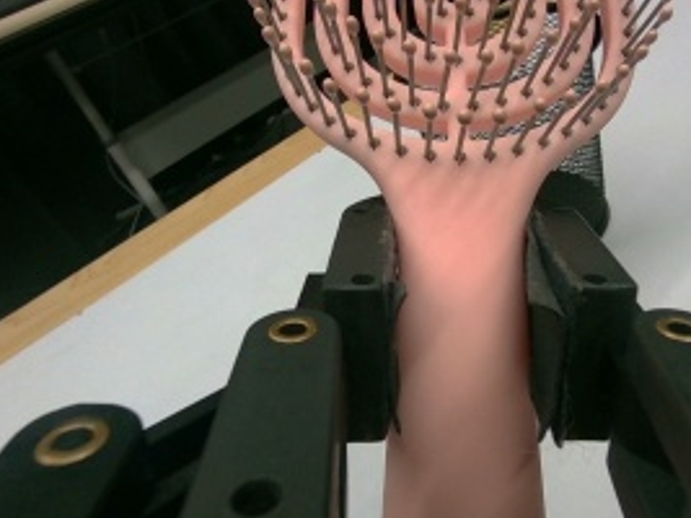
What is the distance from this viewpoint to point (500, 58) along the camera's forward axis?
0.296ft

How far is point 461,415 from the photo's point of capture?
8.6 cm

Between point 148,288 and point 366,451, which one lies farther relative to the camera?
point 148,288

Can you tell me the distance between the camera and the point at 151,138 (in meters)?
1.662

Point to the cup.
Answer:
[575, 161]

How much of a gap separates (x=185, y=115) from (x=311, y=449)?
5.770 ft

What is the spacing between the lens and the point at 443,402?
0.287 feet

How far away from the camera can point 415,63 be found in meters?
0.096

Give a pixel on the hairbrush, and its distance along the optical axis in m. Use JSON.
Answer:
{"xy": [459, 278], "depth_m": 0.090}

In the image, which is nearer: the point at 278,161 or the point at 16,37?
the point at 278,161

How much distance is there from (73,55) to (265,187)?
1.274 meters

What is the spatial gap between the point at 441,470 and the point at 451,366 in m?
0.016

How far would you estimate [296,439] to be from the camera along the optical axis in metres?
0.057

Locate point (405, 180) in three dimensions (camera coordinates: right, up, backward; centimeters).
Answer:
(1.1, 1.4, -9.7)

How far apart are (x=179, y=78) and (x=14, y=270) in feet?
2.240

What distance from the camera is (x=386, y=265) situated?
0.272ft

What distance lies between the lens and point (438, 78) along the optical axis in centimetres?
9.5

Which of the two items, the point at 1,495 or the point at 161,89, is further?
the point at 161,89

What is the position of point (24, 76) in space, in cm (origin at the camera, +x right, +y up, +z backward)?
(-75.4, 43.3, -144.5)
